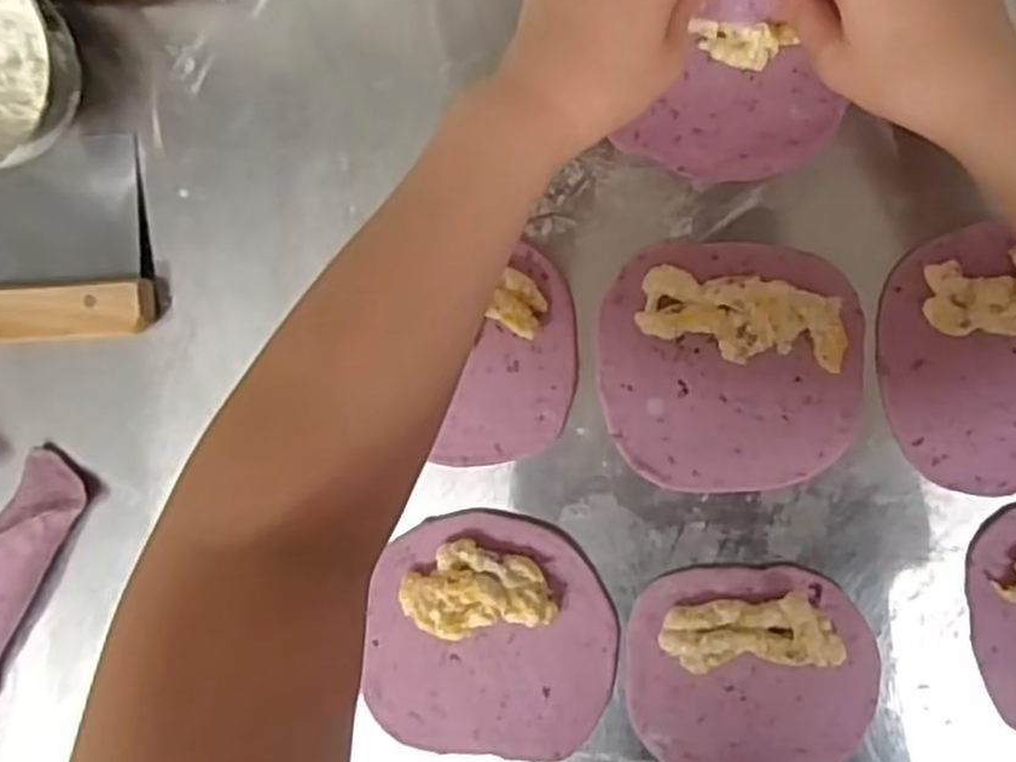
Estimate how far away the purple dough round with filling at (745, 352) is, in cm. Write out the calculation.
Edges: (597, 367), (864, 367)
Real span ≈ 14.1 cm
Span in pixels = 864 - 597 = 267 px
Focal length ≈ 840 px
Depth = focal length · real span / span in pixels = 840 · 14.1 / 267 = 44.4 cm
